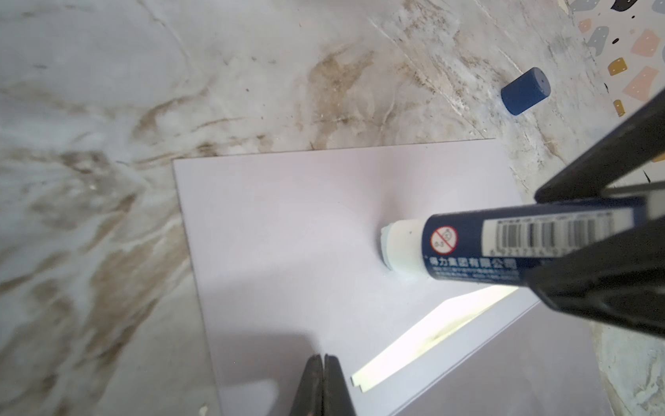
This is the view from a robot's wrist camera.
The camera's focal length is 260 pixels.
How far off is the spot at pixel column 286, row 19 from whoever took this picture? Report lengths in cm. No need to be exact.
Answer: 14
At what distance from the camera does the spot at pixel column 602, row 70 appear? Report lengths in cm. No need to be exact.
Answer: 47
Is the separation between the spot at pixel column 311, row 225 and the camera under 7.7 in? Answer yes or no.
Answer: Yes.
